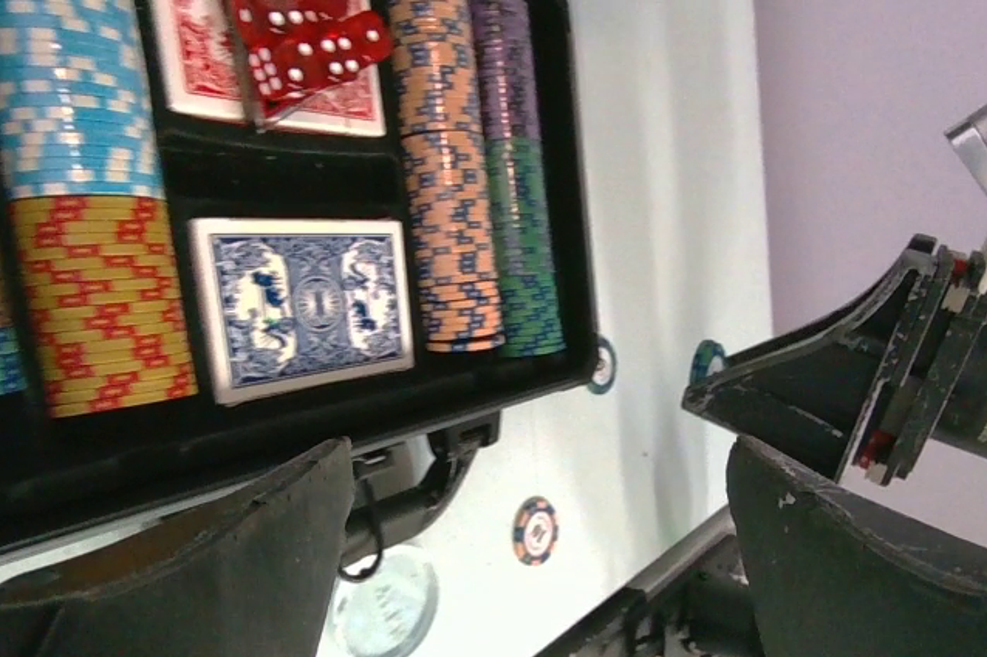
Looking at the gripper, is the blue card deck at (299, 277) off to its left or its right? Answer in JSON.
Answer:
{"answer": "left"}
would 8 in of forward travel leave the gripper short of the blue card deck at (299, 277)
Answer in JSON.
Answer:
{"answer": false}
